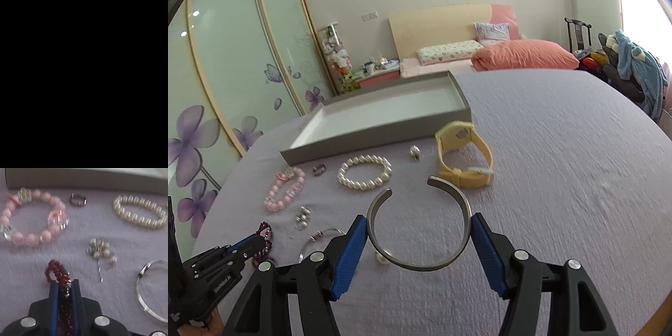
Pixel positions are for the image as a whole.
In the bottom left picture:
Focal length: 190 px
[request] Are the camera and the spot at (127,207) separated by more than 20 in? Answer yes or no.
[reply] no
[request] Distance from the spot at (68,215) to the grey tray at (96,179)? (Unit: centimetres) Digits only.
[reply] 7.7
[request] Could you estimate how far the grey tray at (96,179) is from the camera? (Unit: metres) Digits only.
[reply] 0.248
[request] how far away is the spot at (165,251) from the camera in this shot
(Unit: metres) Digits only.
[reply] 0.206
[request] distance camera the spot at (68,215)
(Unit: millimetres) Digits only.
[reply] 214
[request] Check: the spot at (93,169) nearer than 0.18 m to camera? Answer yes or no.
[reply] no
